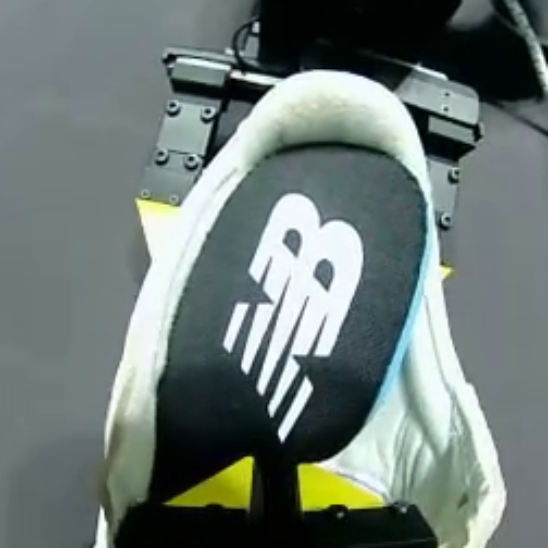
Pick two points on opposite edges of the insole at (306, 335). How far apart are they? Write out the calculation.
Actual size ≈ 5.5 cm
Endpoints: (180, 304), (399, 359)
Apparent size = √((399 − 180)² + (359 − 304)²) = 226 px
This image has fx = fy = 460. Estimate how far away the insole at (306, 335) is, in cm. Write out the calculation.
Distance = focal length × actual size / apparent size = 460 × 5.5 / 226 = 11.2 cm
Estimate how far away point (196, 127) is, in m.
0.167
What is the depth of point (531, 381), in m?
0.226
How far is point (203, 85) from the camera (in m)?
0.167
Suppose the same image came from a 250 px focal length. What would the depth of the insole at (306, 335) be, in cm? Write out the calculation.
Distance = focal length × actual size / apparent size = 250 × 5.5 / 226 = 6.1 cm
